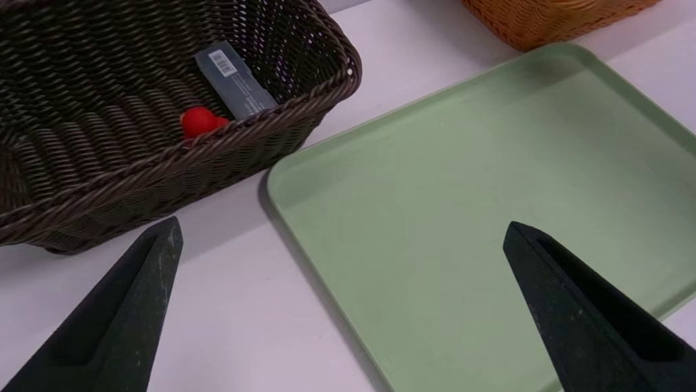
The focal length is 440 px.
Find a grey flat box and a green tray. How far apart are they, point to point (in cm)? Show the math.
Grey flat box: at (233, 80), depth ~ 39.6 cm
Green tray: at (483, 202), depth ~ 37.8 cm
Offset across the image ~ 24.8 cm
Depth offset = 39.6 - 37.8 = 1.8 cm
Total distance = sqrt(offset across the image**2 + depth offset**2) = sqrt(24.8**2 + 1.8**2) = 24.9 cm
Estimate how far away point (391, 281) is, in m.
0.341
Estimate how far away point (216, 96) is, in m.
0.410
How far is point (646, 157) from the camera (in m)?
0.405
